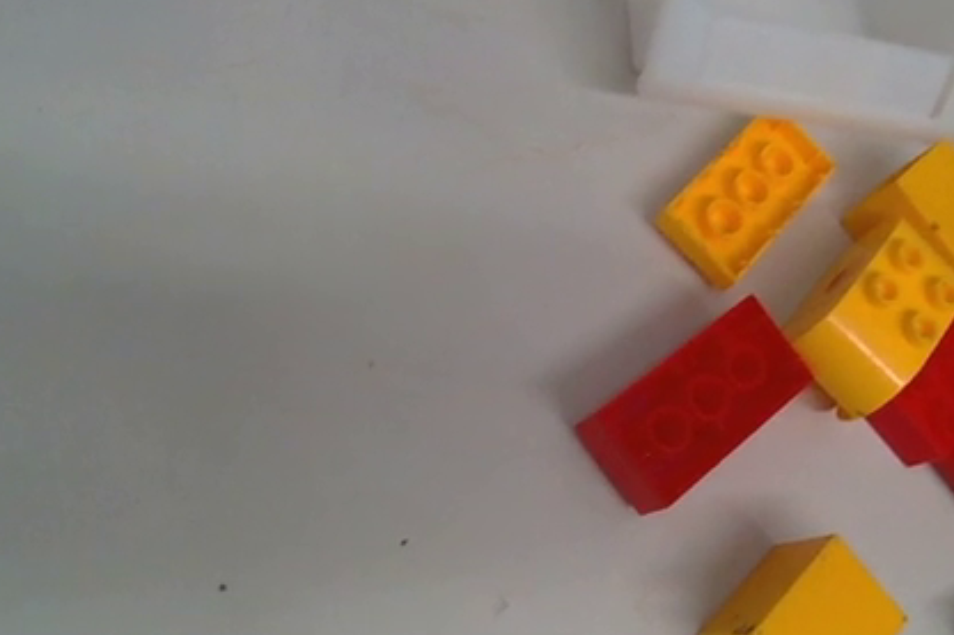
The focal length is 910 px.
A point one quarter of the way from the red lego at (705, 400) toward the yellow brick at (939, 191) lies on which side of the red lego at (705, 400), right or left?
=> right
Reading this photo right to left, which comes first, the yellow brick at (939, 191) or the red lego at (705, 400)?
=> the yellow brick
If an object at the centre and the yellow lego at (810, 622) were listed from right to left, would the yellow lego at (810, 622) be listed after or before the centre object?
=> before
